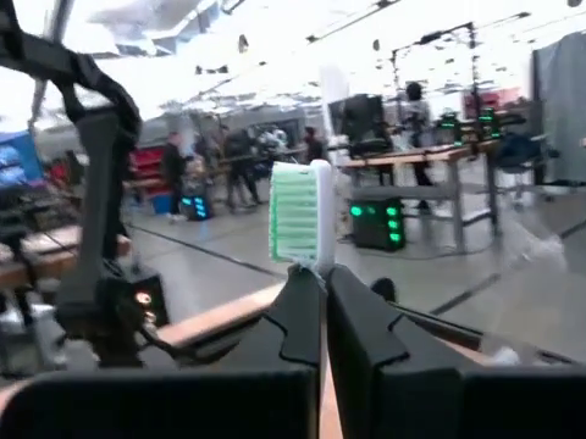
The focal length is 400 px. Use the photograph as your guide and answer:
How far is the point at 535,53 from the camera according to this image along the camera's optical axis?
4295 mm

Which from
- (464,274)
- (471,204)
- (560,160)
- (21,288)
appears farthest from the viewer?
(560,160)

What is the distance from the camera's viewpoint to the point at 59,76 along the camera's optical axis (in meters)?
0.451

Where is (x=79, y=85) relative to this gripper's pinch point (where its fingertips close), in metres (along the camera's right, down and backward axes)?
(-0.275, -0.185, -0.376)

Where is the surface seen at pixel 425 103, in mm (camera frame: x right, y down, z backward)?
(1363, -1202, -4074)

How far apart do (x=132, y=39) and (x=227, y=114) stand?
154.9 centimetres

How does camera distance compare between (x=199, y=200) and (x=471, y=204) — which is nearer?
(x=471, y=204)

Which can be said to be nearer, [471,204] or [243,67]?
[471,204]

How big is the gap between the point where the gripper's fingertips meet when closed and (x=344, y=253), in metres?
3.823

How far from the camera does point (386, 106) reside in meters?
4.257

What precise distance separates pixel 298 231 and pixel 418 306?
8.659 feet

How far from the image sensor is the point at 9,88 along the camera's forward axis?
4242 mm

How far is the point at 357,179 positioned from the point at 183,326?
359.1 centimetres

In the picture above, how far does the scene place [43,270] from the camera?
4.982ft

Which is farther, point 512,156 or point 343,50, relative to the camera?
point 343,50

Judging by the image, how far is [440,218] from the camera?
371.5cm

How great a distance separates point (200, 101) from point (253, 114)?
76.1 cm

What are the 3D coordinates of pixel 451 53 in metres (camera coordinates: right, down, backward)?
(1.750, -1.846, -4.368)

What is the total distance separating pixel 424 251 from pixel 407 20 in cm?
308.3

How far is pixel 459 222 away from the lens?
335.0 centimetres

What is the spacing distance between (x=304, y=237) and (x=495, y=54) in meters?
5.213

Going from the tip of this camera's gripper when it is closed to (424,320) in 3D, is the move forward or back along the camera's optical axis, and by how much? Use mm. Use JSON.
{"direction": "forward", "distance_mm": 445}

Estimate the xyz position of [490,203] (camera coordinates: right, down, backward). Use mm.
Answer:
(1817, -153, -3660)

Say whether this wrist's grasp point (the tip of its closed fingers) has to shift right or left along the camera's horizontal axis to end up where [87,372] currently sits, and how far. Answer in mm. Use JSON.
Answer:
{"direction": "left", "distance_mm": 27}

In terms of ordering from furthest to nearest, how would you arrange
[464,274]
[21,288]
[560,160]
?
[560,160], [464,274], [21,288]

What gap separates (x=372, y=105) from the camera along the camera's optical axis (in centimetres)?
425.3

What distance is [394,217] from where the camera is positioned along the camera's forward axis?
3612mm
